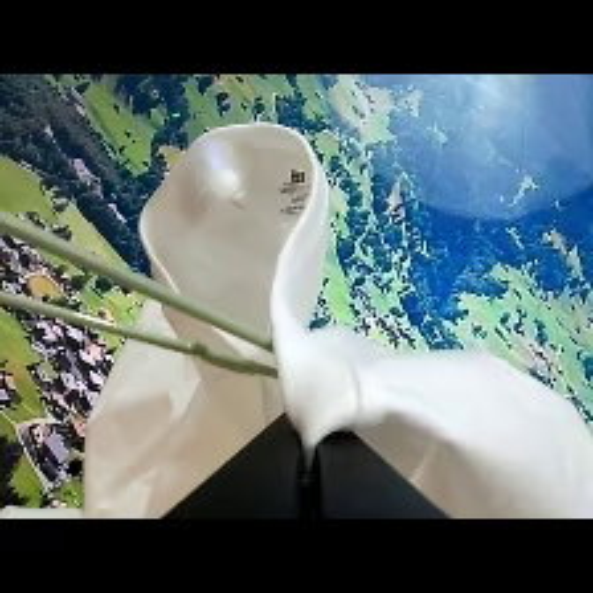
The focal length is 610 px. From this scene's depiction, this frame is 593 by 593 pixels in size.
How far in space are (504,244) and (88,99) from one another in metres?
0.284

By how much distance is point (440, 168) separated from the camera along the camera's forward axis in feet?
1.386

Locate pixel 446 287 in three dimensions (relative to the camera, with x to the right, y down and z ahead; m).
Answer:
(0.124, -0.028, 0.409)

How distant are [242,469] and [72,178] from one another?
252 mm

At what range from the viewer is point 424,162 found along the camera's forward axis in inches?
16.49

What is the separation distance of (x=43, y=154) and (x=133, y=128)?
5.2cm

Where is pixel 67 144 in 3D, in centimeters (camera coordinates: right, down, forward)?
(-10.5, -10.0, 33.1)

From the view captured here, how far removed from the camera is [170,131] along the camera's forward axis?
0.351 meters

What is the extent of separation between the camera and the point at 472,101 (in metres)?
0.442

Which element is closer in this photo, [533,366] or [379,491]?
[379,491]

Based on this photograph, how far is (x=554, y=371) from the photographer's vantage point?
0.403 m

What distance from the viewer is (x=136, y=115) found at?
34.7cm

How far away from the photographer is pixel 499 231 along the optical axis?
422mm

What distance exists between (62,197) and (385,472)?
260 millimetres

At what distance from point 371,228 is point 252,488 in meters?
0.311

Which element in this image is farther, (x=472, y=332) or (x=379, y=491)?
(x=472, y=332)

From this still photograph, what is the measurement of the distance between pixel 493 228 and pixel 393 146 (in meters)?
0.090

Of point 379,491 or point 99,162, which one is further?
point 99,162

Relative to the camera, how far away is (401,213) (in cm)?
40.9

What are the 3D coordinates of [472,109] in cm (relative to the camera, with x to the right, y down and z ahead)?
(15.3, -15.8, 44.1)

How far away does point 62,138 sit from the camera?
1.086ft
